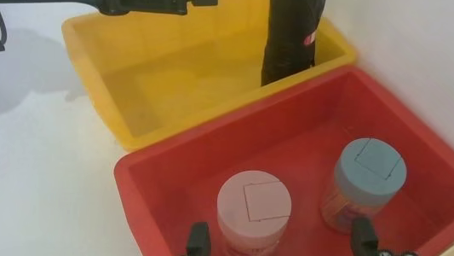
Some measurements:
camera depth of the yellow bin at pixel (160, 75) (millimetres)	383
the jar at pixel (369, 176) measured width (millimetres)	46
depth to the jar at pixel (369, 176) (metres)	0.238
